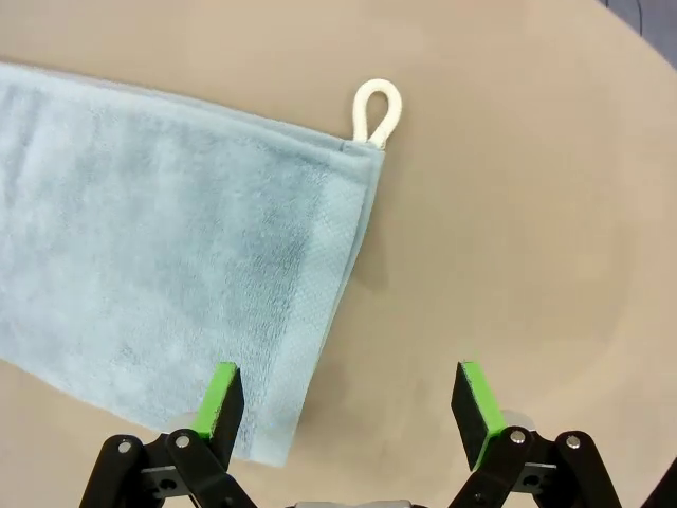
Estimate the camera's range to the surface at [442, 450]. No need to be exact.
21 centimetres.
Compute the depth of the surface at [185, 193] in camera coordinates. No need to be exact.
16 centimetres.
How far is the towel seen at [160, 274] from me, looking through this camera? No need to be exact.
17 centimetres.
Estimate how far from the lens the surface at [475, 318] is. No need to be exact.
19 centimetres.
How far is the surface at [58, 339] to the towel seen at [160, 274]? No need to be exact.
8 centimetres.
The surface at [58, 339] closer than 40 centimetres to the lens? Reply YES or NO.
YES.
